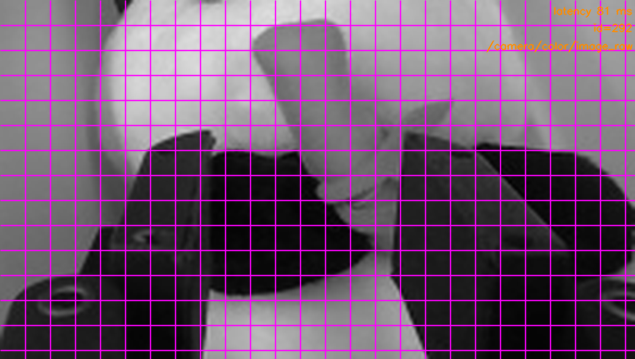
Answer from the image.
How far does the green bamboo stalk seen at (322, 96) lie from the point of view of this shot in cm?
15
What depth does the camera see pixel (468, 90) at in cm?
19
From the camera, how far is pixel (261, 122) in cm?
18
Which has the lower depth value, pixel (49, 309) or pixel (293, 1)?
pixel (49, 309)
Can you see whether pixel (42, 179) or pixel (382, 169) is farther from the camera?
pixel (42, 179)
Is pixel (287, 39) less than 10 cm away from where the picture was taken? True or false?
false
